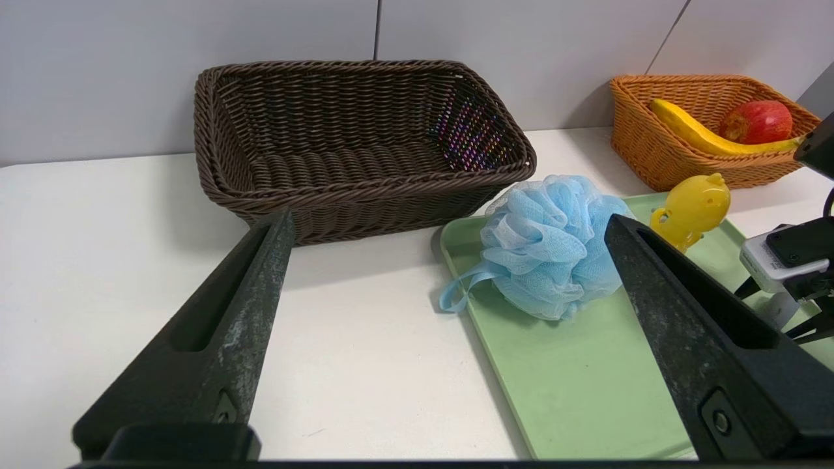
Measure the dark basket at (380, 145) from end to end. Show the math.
Physical size ≈ 29.6 cm
Endpoints: (196, 153), (533, 151)
Size in pixels = √((533 − 196)² + (153 − 151)²) = 337 px
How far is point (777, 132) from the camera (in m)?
0.575
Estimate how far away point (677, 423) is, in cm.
34.4
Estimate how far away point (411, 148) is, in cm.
52.0
